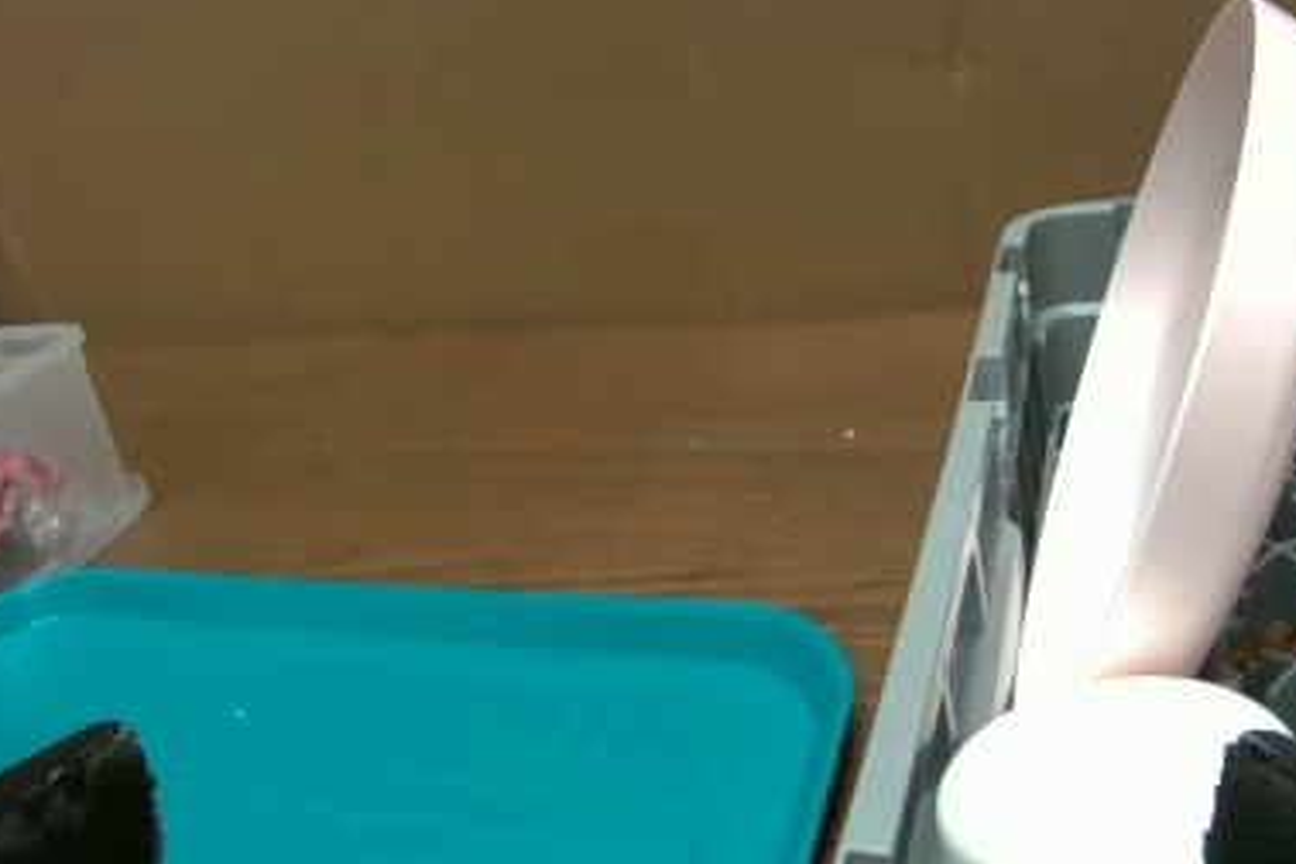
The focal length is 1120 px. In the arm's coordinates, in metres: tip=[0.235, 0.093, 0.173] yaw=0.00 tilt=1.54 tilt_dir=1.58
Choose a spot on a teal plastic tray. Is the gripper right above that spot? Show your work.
Teal plastic tray: at (495, 783)
Spot straight below the gripper: below the picture
Error right in the picture ≈ -0.100 m
Error up in the picture ≈ 0.195 m
Picture right, in the arm's axes = (cos(yaw), sin(yaw)) = (cos(0.00), sin(0.00)) = (1.000, 0.000)
Picture up, in the arm's axes = (-sin(yaw), cos(yaw)) = (0.000, 1.000)
Move = error right × picture right + error up × picture up = -0.100 × (1.000, 0.000) + 0.195 × (0.000, 1.000) = (-0.100, 0.195) m
Target = tip + move = (0.235, 0.093) + (-0.100, 0.195) = (0.135, 0.288) m
Distance to move = √((-0.100)² + 0.195²) = 0.219 m
Lined up (within 0.02 m)? 0.219 ≥ 0.02, so no
